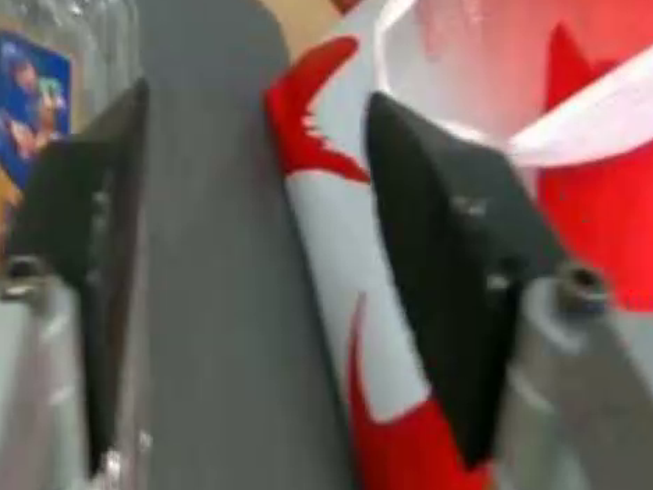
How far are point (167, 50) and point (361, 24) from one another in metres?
0.12

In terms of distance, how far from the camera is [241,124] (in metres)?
0.45

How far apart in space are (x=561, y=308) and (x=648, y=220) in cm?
22.2

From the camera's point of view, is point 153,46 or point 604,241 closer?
point 604,241

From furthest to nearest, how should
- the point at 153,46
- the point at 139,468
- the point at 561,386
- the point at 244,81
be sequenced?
1. the point at 244,81
2. the point at 153,46
3. the point at 139,468
4. the point at 561,386

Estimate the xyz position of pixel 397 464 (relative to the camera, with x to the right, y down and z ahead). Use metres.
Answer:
(0.033, 0.081, 0.359)

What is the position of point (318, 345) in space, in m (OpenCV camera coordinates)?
(-0.007, 0.044, 0.414)

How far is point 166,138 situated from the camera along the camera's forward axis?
0.37 meters

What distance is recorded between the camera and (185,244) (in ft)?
1.14

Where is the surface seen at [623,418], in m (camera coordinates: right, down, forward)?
(0.030, 0.013, 0.078)

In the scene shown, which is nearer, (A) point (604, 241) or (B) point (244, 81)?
(A) point (604, 241)

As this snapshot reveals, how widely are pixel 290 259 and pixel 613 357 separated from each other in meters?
0.35

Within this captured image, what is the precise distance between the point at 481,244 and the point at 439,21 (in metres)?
0.28

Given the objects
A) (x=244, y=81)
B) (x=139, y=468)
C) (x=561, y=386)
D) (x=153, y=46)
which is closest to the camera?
(x=561, y=386)

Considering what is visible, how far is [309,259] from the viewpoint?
434 mm

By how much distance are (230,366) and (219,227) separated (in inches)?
2.65

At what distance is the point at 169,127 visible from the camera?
37.5cm

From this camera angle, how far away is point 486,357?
0.09 m

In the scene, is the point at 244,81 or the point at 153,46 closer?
the point at 153,46

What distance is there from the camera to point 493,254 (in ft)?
0.30

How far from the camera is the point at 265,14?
562 millimetres

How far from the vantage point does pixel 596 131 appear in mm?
267

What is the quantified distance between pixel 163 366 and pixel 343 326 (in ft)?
0.42
